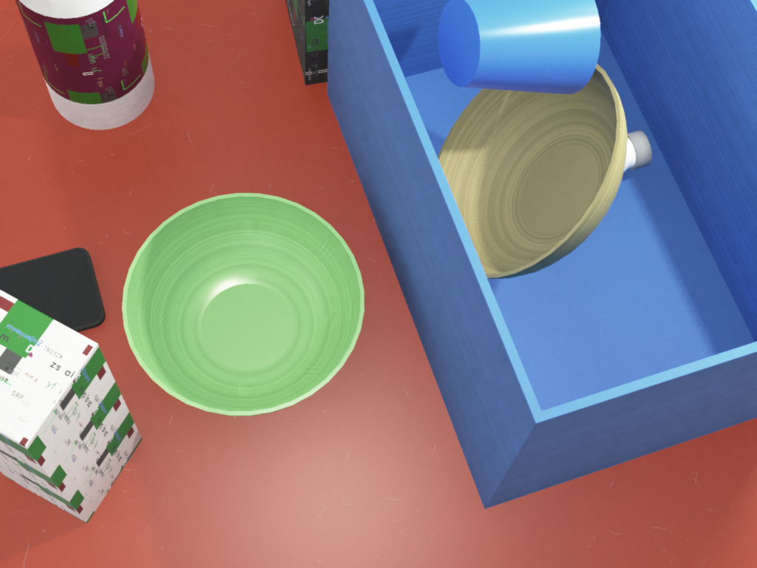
Compare the depth of the bowl at column 535, row 171 and the box at column 59, row 412. Which is farther? Answer: The bowl, by depth.
The cup at column 520, row 44 is how far from the camera, in cm? Roughly is fine. Answer: The cup at column 520, row 44 sits about 78cm away.
Work out how far point column 35, row 356 is from the camera's viewpoint. [cm] Roughly is fine. Answer: Around 70cm.
Point column 528, row 377 is how far from the camera, in cm? Roughly is fine. Answer: I'd say 92cm.
Estimate how far from the lens point column 710, row 410 is. [cm] Roughly is fine. Answer: I'd say 83cm.
What depth does the camera see point column 559, row 374 at, in cm? Roughly is fine. Answer: About 93cm from the camera.
Estimate, in the real 3D scene, the distance from the box at column 59, row 412 to the cup at column 520, row 44. [cm] Roughly is fine. Answer: Roughly 38cm in a straight line.
Estimate the camera's range to point column 604, row 62. [cm] Roughly is fine. Answer: Approximately 105cm.
